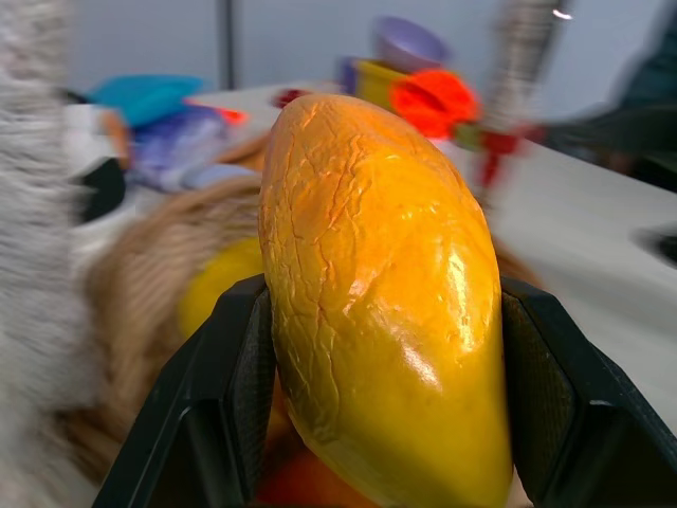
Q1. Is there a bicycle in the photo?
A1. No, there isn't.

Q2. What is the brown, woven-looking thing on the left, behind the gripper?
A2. It looks like a wicker basket.

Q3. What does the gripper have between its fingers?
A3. It has a shiny, wrinkled yellow-orange object that looks like a mango.

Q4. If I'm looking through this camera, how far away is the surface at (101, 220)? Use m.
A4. 0.278 m

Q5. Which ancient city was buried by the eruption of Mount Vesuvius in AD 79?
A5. The Roman city of Pompeii was buried by that eruption.

